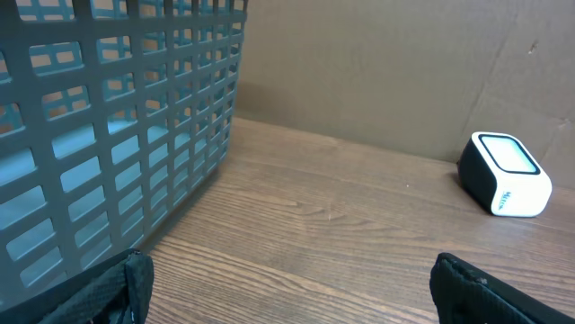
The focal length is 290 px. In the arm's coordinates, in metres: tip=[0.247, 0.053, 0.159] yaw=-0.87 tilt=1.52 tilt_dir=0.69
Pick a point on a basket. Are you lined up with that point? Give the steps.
Basket: pixel (109, 135)
Going straight down, the gripper lands: below the picture
Offset right in the picture: about -0.116 m
Offset up in the picture: about 0.106 m
Picture right, in the arm's axes = (cos(yaw), sin(yaw)) = (cos(-0.87), sin(-0.87)) = (0.645, -0.764)
Picture up, in the arm's axes = (-sin(yaw), cos(yaw)) = (0.764, 0.645)
Move = offset right * picture right + offset up * picture up = -0.116 * (0.645, -0.764) + 0.106 * (0.764, 0.645) = (0.006, 0.157) m
New position = tip + move = (0.247, 0.053) + (0.006, 0.157) = (0.253, 0.210) m
Distance to move = sqrt(0.006^2 + 0.157^2) = 0.157 m
Lined up (within 0.02 m)? 0.157 >= 0.02, so no
